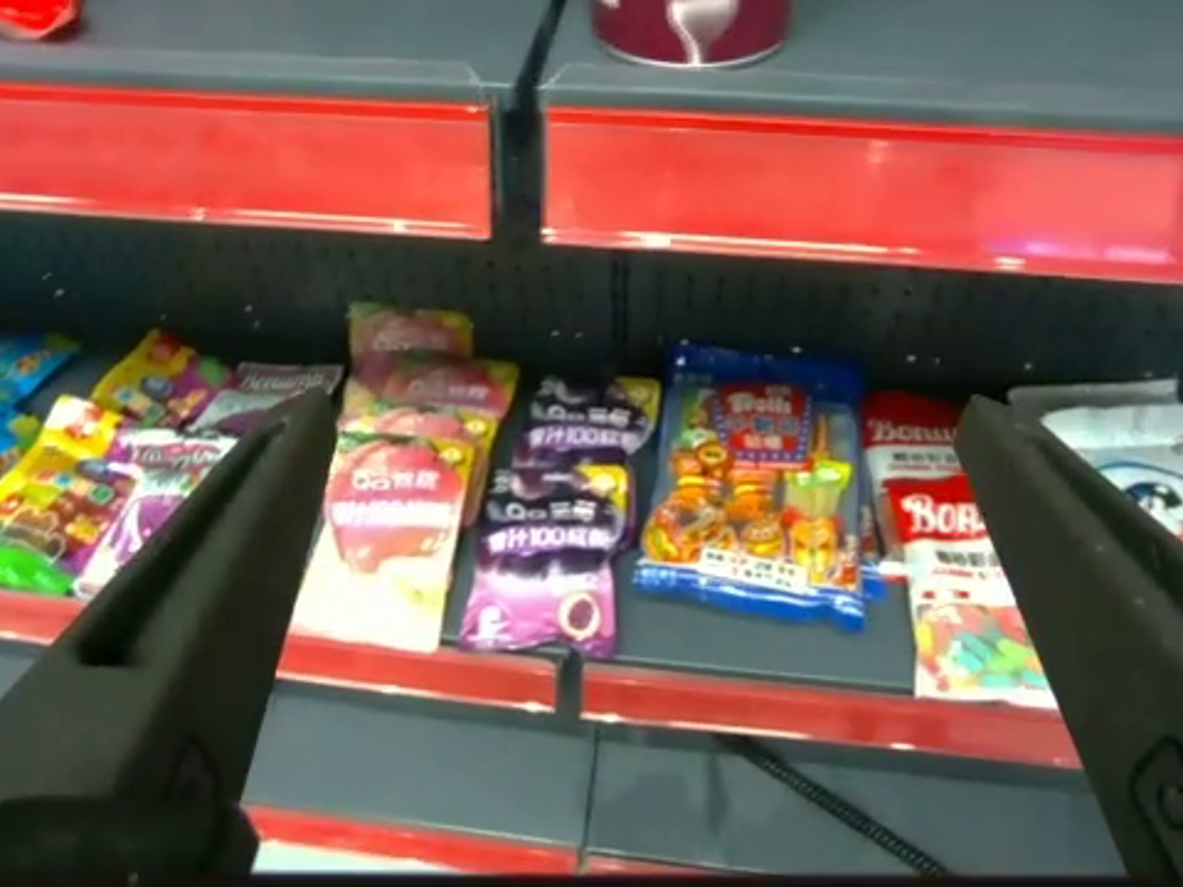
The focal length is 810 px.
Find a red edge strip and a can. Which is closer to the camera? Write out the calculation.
Red edge strip: pixel (484, 678), depth ≈ 56.2 cm
Can: pixel (644, 38), depth ≈ 24.3 cm
Depths: 24.3 < 56.2
Answer: can
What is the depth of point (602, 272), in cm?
64.9
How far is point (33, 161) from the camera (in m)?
0.265
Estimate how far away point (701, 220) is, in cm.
24.2
